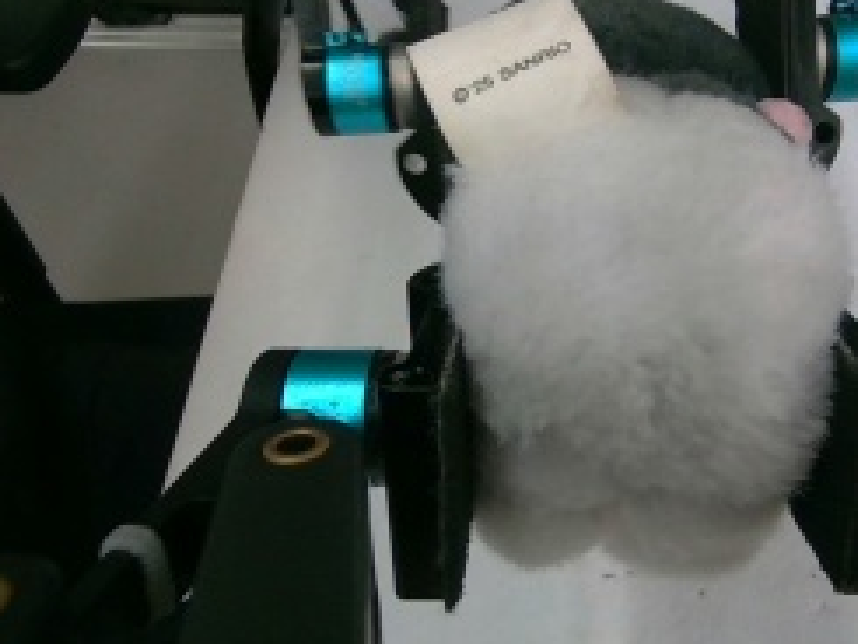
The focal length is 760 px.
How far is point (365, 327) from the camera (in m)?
0.30
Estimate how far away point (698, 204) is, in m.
0.09
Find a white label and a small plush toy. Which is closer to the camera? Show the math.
White label: at (516, 78), depth ≈ 9.9 cm
Small plush toy: at (646, 260), depth ≈ 7.8 cm
Depths: 7.8 < 9.9
Answer: small plush toy
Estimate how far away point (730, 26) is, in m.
0.41
